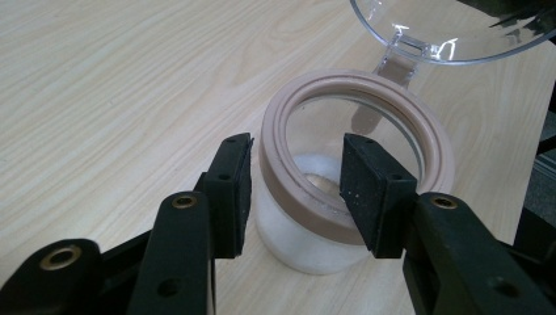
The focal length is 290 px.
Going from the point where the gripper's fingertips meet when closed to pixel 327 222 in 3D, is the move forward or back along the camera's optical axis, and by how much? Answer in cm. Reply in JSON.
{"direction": "back", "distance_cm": 2.1}

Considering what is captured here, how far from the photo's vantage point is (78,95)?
0.23 meters

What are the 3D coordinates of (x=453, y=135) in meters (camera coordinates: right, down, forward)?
(0.151, -0.019, 0.245)

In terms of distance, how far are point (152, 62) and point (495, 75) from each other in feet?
1.11

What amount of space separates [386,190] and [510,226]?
0.20 metres

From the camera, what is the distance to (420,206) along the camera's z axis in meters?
0.07

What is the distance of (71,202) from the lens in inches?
7.19

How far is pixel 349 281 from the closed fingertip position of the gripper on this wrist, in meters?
0.10

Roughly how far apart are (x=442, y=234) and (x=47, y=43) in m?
0.33

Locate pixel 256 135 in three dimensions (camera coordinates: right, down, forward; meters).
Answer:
(-0.017, -0.017, 0.223)

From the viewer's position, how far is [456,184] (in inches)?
8.63

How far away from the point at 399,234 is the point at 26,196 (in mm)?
221

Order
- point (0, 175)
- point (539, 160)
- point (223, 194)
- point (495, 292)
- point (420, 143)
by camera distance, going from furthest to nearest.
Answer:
1. point (539, 160)
2. point (0, 175)
3. point (420, 143)
4. point (223, 194)
5. point (495, 292)

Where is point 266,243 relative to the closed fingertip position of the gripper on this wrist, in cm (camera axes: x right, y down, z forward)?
(-1.7, 4.6, 6.3)

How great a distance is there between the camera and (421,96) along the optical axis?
10.42 inches

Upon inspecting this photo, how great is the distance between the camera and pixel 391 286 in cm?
17.5

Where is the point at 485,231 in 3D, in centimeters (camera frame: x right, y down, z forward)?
(4.6, 1.6, 6.2)

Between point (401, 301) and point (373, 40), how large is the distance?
0.25 meters

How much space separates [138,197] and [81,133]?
0.07m

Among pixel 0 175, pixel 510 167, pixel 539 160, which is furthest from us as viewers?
pixel 539 160

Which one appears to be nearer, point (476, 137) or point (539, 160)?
point (476, 137)

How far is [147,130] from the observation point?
0.709 feet

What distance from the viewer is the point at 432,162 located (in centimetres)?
12.1

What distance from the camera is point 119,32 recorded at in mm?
270

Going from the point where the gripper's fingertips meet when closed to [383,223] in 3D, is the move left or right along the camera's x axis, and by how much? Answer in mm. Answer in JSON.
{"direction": "right", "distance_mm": 19}

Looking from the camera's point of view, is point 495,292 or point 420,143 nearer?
point 495,292

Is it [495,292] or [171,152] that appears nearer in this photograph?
[495,292]
